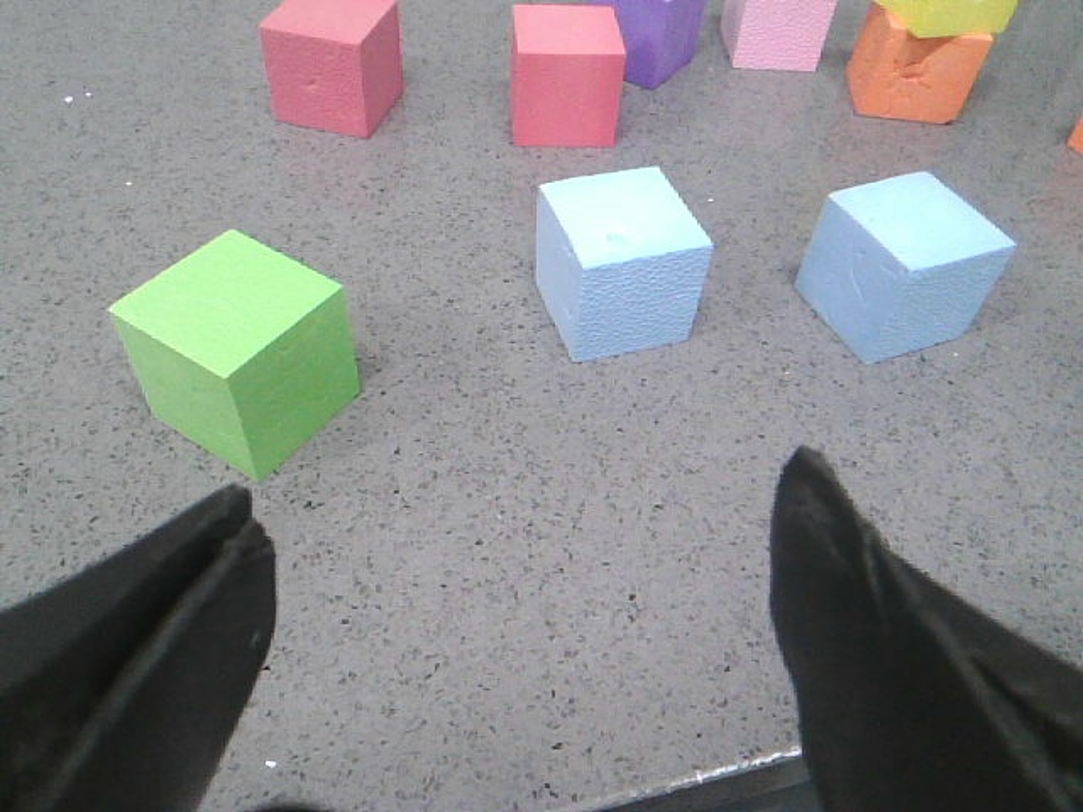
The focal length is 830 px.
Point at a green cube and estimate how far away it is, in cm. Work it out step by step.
Pixel: (239, 351)
Opposite edges: (173, 266), (319, 428)
Size in pixels = √((319 − 173)² + (428 − 266)²) = 218 px
Physical size ≈ 8.4 cm
Distance = focal length × physical size ÷ size in pixels = 830 × 8.4 ÷ 218 = 32.0 cm
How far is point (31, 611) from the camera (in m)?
0.074
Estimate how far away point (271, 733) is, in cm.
26.6
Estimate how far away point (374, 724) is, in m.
0.270
